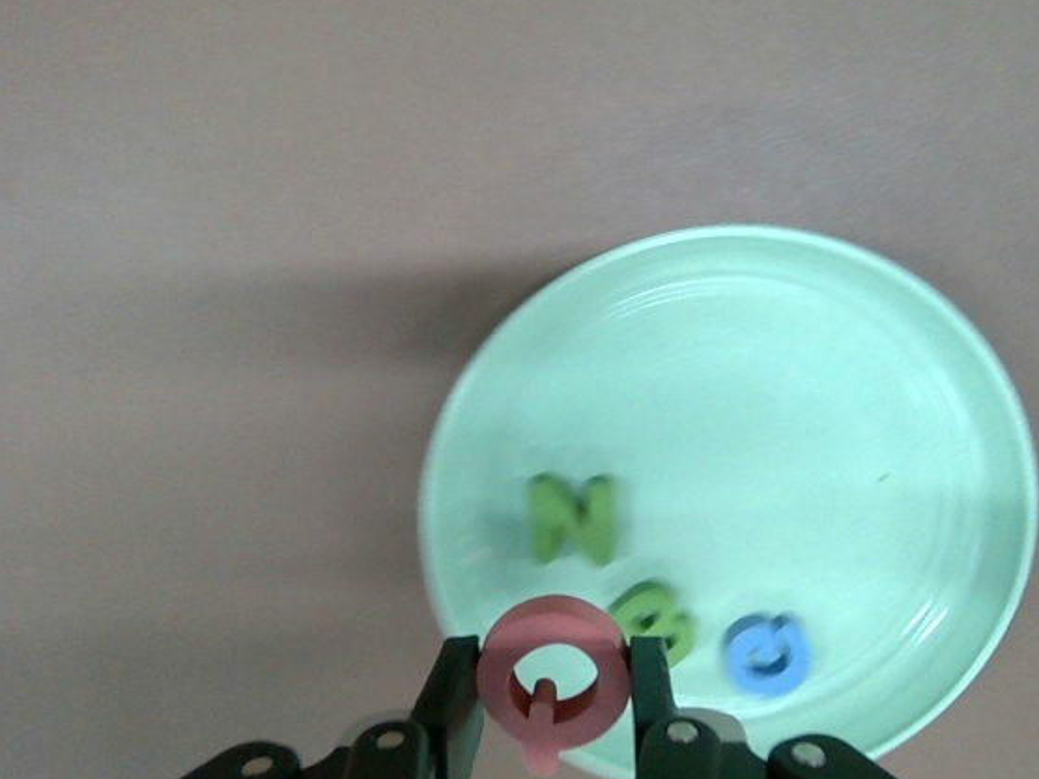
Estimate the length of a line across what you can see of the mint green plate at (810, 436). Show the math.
Physical span ≈ 19.3 cm
Edge pixels: (468, 370), (1025, 583)
Span in the image = √((1025 − 468)² + (583 − 370)²) = 596 px
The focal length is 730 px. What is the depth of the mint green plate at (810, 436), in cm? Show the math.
Distance = focal length × physical span ÷ span in the image = 730 × 19.3 ÷ 596 = 23.6 cm
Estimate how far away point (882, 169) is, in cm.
23.0
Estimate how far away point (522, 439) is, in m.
0.251
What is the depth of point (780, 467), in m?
0.252
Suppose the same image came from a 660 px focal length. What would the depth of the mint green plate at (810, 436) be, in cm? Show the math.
Distance = focal length × physical span ÷ span in the image = 660 × 19.3 ÷ 596 = 21.4 cm
